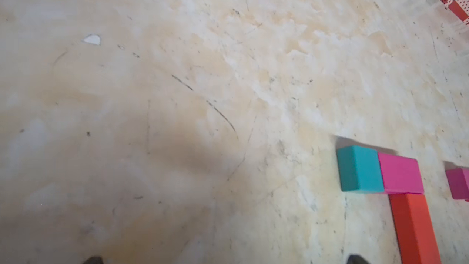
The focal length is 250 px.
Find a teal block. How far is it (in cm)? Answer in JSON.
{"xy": [358, 162], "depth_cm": 17.8}
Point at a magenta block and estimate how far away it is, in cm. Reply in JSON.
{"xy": [400, 172], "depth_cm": 20.2}
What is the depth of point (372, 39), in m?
0.28
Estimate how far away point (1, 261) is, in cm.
8.6
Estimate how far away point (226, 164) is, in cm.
14.1
